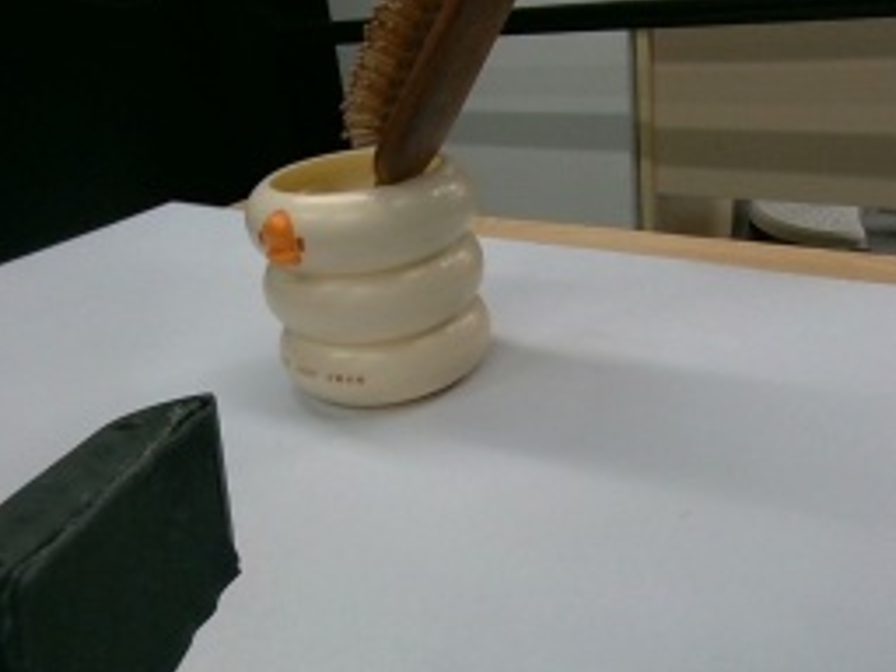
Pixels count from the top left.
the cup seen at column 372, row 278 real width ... 9.7 cm
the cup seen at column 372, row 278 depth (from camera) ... 32.2 cm
